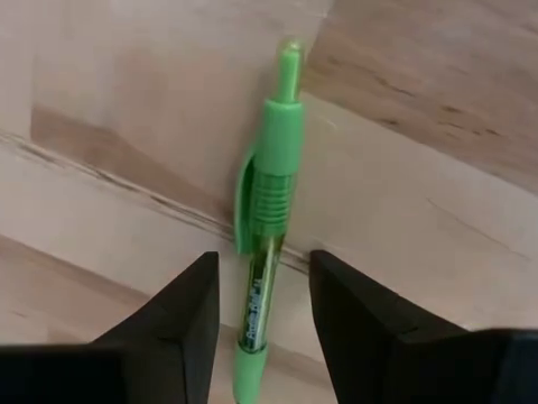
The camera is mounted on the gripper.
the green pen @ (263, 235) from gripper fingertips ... 0.017 metres
